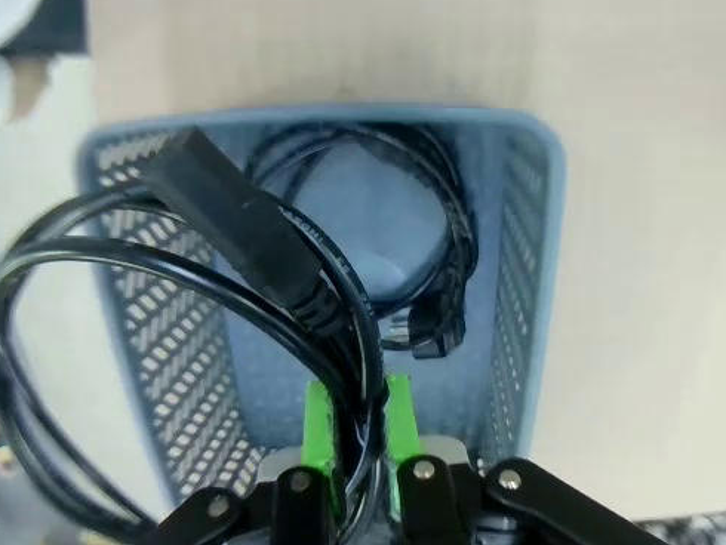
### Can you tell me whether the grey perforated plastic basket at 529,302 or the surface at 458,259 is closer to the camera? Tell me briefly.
That's the grey perforated plastic basket at 529,302.

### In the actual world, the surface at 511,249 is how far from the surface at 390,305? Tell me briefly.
Around 104 mm.

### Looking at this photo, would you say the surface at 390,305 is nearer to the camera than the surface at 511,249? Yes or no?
No

